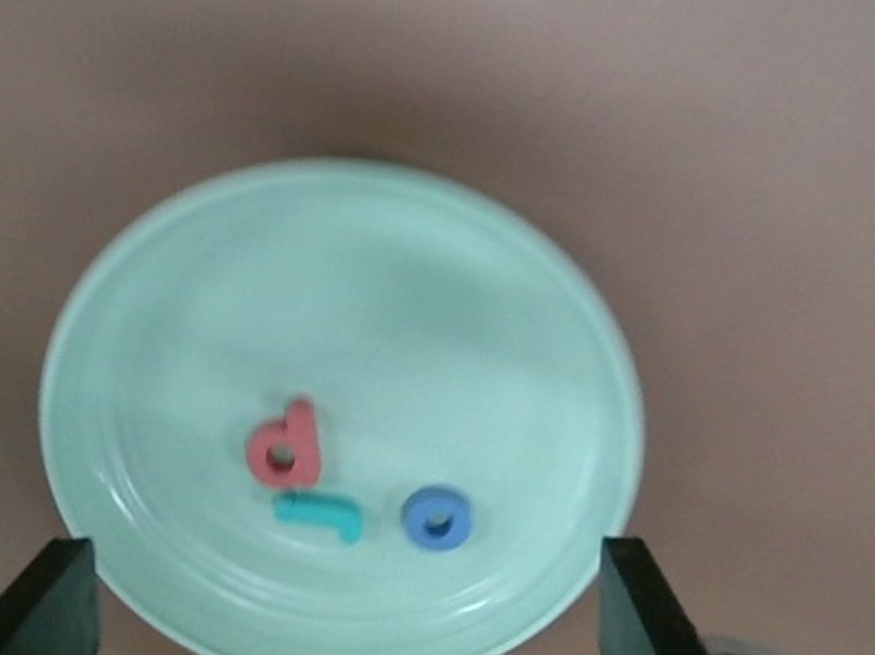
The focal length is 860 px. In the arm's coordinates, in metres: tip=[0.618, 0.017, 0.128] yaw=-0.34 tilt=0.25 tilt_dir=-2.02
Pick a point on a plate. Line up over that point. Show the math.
Plate: pixel (366, 291)
Going straight down, the gripper lands at: (384, 292)
Gap right in the image ≈ -0.006 m
Gap up in the image ≈ 0.000 m
Image right, in the arm's axes = (cos(yaw), sin(yaw)) = (cos(-0.34), sin(-0.34)) = (0.943, -0.333)
Image up, in the arm's axes = (-sin(yaw), cos(yaw)) = (0.333, 0.943)
Move = gap right × image right + gap up × image up = -0.006 × (0.943, -0.333) + 0.000 × (0.333, 0.943) = (-0.006, 0.002) m
Target = tip + move = (0.618, 0.017) + (-0.006, 0.002) = (0.612, 0.019) m
Distance to move = √((-0.006)² + 0.002²) = 0.006 m
Lined up to begin with (within 0.02 m)? 0.006 < 0.02, so yes
